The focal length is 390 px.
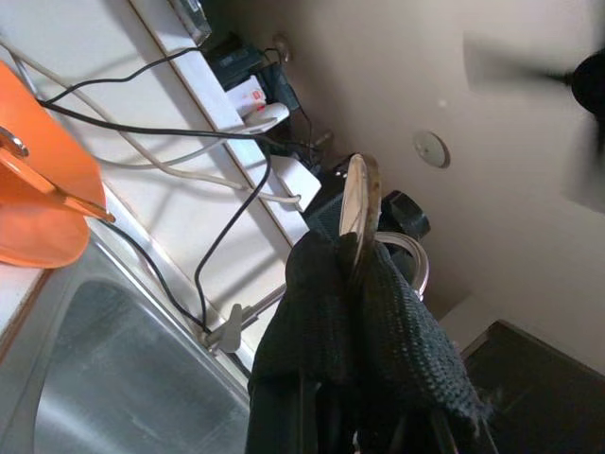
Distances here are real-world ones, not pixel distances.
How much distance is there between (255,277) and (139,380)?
0.228 metres

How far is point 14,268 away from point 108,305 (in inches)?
6.67

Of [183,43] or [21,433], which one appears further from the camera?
[183,43]

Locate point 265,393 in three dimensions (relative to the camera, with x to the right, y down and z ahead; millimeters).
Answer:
(-6, 24, 59)

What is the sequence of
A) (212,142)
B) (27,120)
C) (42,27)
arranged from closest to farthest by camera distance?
(27,120) < (42,27) < (212,142)

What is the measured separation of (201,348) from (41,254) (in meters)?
0.301

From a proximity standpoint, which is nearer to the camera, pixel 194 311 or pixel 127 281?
pixel 127 281

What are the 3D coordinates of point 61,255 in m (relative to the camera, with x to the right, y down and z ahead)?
(-0.196, 0.018, 0.309)

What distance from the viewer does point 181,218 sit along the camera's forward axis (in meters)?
0.558

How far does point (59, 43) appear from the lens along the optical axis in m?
0.431

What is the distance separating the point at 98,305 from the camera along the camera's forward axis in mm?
420

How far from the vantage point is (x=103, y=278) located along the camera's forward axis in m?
0.406

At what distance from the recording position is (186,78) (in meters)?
0.483

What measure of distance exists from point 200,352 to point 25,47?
423 mm

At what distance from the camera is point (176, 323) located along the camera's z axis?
19.99 inches

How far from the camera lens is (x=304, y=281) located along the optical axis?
74 mm

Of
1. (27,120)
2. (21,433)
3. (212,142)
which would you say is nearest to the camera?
(21,433)

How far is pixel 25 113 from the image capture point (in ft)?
1.100

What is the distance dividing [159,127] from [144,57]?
85 mm

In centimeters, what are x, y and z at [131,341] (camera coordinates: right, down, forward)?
(-21.2, 13.3, 47.1)

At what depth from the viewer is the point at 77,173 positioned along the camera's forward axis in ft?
1.146

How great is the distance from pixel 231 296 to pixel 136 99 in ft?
1.071

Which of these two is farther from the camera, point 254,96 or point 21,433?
point 254,96
